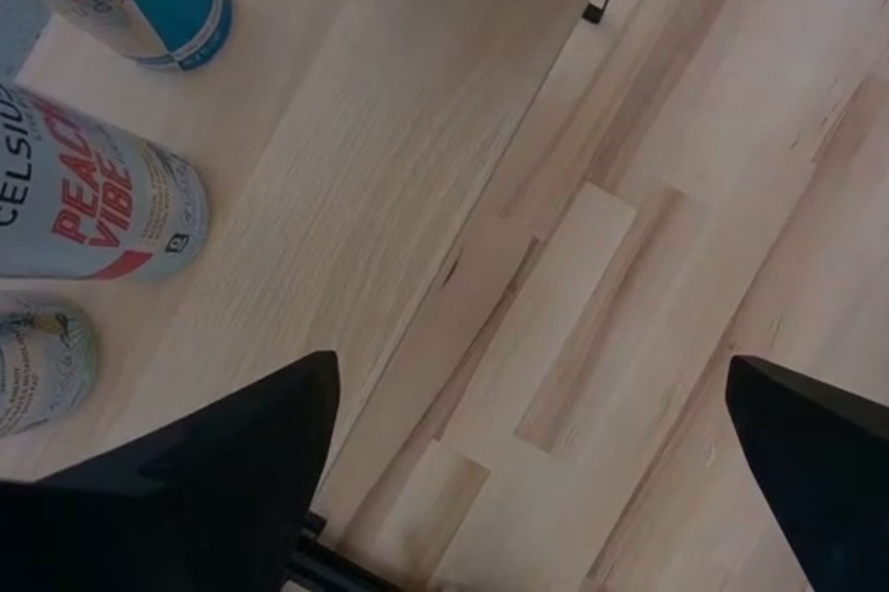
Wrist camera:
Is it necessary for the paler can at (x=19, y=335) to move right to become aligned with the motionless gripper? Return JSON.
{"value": true}
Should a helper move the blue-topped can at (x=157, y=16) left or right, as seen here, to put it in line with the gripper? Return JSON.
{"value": "right"}
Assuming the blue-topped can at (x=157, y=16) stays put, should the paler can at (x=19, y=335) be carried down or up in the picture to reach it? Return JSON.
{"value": "up"}
